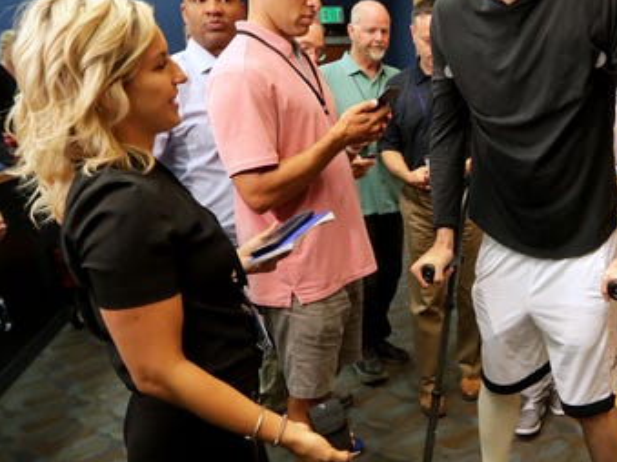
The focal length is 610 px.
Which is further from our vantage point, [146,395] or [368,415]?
[368,415]

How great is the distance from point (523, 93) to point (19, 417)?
114 inches

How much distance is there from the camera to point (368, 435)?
2635mm

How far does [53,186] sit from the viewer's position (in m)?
1.10

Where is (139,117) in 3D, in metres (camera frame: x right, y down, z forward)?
(-0.28, -0.19, 1.11)

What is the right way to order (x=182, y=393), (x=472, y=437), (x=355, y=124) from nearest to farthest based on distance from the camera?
(x=182, y=393), (x=355, y=124), (x=472, y=437)

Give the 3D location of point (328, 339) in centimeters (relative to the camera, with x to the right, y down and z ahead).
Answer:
(6, 32, 179)

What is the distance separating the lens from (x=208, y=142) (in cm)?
225

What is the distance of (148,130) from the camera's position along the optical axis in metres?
1.14

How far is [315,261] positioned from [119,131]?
77 cm

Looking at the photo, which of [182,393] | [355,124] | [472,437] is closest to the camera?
[182,393]

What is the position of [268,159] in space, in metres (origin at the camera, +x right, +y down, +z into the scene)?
(-0.09, -0.18, 1.59)

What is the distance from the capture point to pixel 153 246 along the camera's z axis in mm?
968

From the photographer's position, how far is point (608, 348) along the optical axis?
1.56 m

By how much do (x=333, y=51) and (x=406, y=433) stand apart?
448 centimetres

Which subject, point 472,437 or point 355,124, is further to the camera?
point 472,437

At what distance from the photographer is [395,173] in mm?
2850

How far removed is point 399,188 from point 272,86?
1.58m

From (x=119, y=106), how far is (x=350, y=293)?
1.03 metres

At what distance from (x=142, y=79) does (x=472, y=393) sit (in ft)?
7.28

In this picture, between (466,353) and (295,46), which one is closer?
(295,46)

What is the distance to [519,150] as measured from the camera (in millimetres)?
1548

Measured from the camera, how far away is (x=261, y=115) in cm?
160
